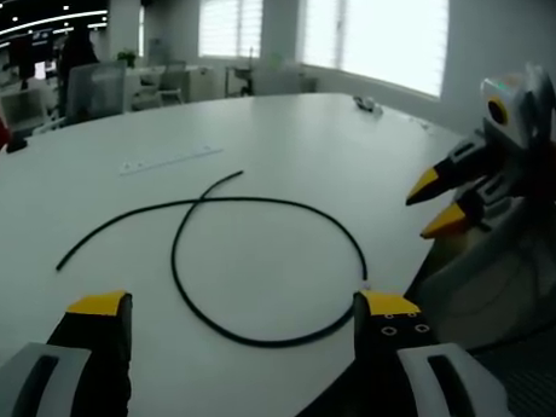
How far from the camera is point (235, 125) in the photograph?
2.890 ft

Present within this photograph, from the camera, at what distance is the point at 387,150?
84.3 centimetres

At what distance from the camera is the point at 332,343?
268mm

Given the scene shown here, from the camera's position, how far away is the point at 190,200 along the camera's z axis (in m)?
0.463

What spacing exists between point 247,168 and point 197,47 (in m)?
4.004

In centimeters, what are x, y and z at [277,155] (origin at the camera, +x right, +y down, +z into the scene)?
(0.0, -14.4, 68.6)

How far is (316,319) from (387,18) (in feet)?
8.184

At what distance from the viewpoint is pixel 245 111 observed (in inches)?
41.67

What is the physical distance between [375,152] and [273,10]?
102.18 inches

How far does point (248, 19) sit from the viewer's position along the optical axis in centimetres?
264.6

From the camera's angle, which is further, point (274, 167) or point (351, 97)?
point (351, 97)

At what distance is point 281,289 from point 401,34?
2.394 metres

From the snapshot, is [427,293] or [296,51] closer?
[427,293]

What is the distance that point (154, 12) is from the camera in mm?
3926

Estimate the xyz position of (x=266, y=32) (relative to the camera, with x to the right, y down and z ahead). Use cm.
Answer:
(-7.2, -206.7, 250.7)

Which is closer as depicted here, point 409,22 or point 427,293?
point 427,293

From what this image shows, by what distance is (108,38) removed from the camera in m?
3.179

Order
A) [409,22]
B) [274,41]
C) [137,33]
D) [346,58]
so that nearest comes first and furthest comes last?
[409,22] < [346,58] < [274,41] < [137,33]

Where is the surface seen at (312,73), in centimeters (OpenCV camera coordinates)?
(40.5, -141.6, 243.7)

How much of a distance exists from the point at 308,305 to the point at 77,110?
5.067 ft

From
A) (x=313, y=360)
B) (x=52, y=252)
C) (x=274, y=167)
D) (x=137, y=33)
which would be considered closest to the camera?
(x=313, y=360)

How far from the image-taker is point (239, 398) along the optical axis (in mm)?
203

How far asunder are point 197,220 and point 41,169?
516 mm
